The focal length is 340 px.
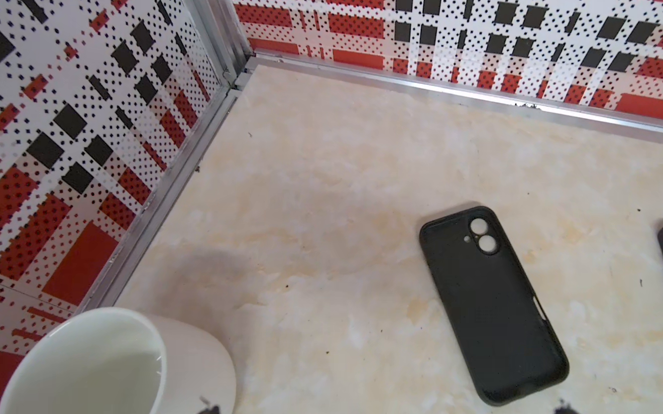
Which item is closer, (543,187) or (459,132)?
(543,187)

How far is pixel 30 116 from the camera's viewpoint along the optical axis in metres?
0.31

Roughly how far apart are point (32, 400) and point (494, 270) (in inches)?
12.25

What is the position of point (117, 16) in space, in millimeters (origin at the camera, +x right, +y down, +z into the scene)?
(-189, -160, 361)

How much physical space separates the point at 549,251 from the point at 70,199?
0.43 meters

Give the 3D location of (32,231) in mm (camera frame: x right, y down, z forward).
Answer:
(-238, 21, 320)

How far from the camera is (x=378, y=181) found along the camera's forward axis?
0.34m

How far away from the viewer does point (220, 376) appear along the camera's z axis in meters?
0.24

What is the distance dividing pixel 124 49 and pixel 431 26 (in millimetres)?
314

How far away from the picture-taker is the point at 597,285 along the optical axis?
0.26 metres

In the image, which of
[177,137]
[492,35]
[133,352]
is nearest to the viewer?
[133,352]

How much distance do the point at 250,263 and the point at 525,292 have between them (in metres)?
0.24

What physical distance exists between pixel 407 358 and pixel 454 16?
13.45 inches

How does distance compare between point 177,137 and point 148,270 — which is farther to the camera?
point 177,137

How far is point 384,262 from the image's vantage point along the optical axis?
29.8 cm

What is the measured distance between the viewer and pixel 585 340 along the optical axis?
240 mm

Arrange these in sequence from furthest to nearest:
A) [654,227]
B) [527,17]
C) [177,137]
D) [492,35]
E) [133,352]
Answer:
[177,137], [492,35], [527,17], [654,227], [133,352]

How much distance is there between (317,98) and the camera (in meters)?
0.41

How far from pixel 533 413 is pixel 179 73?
0.48 m

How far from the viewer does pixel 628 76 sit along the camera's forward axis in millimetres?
357

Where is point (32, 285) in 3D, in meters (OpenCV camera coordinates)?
(-0.246, 0.064, 0.326)

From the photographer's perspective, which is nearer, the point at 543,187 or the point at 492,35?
the point at 543,187

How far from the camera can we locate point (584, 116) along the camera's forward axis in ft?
1.24
